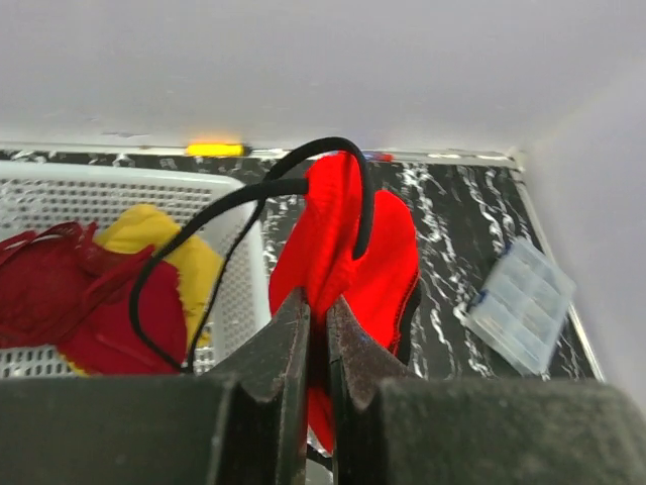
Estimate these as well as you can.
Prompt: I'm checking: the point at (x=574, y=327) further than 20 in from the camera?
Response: Yes

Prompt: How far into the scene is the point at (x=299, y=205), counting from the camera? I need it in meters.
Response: About 0.678 m from the camera.

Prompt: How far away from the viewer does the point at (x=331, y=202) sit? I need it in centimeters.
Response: Roughly 12.6 cm from the viewpoint.

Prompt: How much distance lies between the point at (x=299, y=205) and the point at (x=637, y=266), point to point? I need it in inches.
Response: Roughly 22.7 in.

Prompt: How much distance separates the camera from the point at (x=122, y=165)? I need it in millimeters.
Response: It's roughly 606 mm from the lens.

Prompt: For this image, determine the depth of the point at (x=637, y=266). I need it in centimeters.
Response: Its depth is about 72.3 cm.

